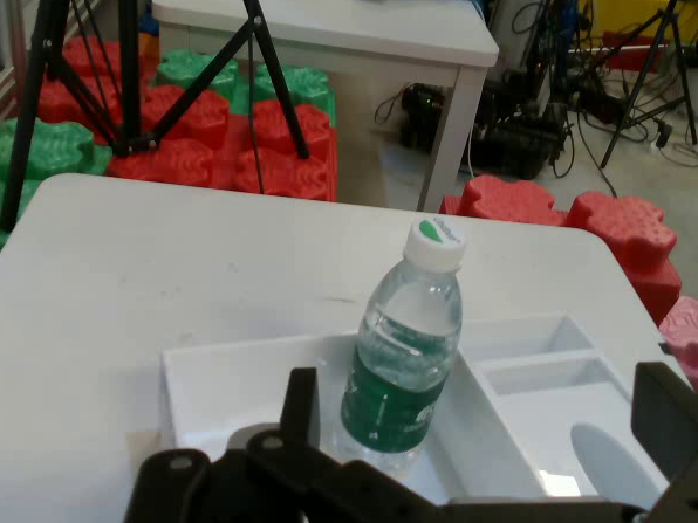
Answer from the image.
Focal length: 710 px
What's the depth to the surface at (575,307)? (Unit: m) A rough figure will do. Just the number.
0.68
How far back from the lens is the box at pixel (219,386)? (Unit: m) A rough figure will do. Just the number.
0.46
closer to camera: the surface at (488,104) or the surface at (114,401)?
surface at (114,401)
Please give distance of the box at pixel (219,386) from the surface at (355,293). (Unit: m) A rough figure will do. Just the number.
0.21
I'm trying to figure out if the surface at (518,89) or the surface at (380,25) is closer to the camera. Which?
surface at (380,25)
